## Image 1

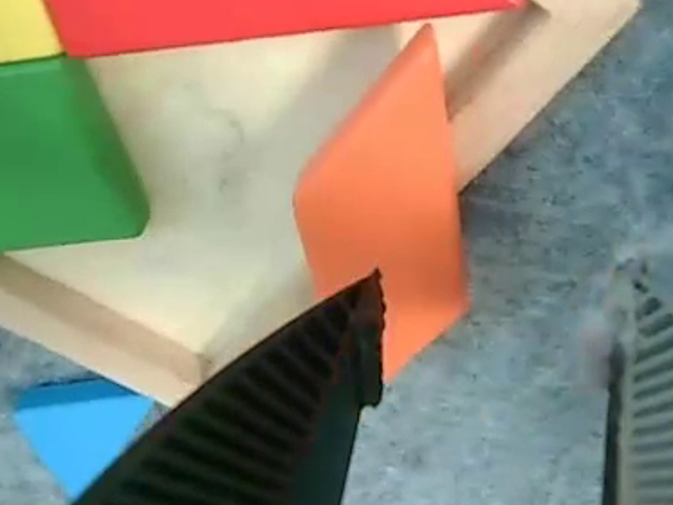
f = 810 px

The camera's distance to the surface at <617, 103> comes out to 13 cm.
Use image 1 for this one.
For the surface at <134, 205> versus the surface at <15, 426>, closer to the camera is the surface at <134, 205>.
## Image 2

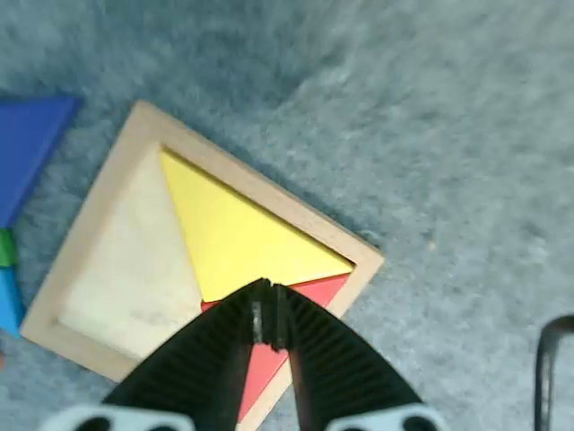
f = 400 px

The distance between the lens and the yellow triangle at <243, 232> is 17 cm.
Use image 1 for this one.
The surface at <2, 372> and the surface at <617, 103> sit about 14 cm from each other.
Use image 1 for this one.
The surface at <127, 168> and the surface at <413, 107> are 5 cm apart.
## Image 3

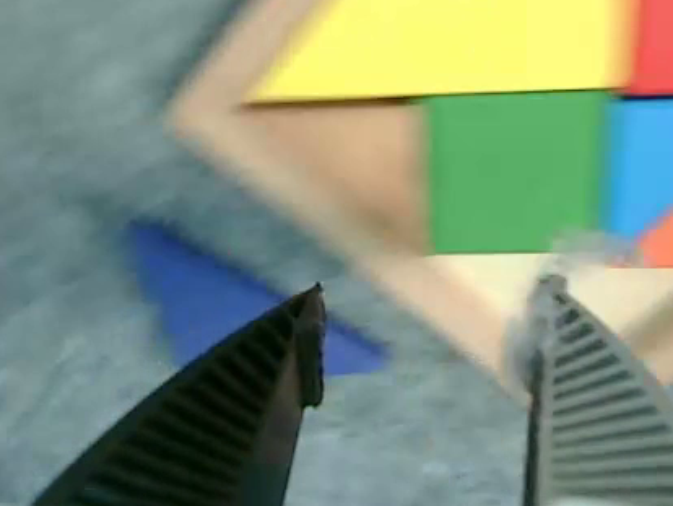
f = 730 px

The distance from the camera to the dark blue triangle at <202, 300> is 17 cm.
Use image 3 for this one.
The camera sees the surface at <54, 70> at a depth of 15 cm.
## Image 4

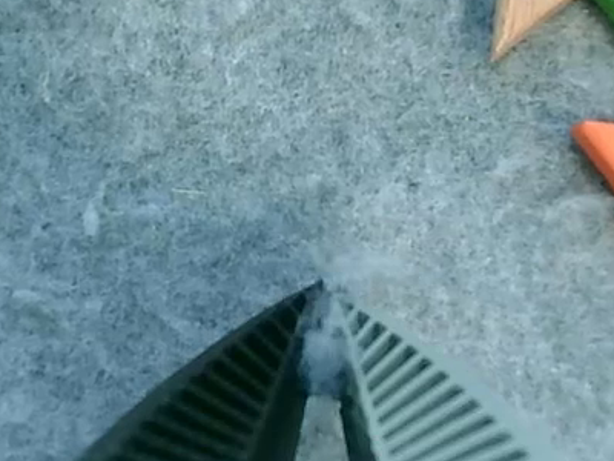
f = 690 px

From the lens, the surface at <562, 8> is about 13 cm away.
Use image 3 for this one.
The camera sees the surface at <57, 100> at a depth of 15 cm.
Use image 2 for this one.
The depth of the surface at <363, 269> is 18 cm.
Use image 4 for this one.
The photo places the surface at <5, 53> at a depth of 15 cm.
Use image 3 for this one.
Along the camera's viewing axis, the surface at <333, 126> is 14 cm out.
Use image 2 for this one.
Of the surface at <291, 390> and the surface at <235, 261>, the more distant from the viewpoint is the surface at <291, 390>.
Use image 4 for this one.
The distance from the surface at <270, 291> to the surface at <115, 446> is 5 cm.
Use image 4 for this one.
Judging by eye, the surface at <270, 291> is 14 cm from the camera.
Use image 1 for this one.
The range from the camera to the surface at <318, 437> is 10 cm.
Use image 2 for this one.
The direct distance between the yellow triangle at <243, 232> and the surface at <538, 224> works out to 13 cm.
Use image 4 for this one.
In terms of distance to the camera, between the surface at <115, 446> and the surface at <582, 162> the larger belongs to the surface at <582, 162>.
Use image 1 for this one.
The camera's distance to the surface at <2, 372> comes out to 19 cm.
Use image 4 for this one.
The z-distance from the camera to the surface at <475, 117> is 13 cm.
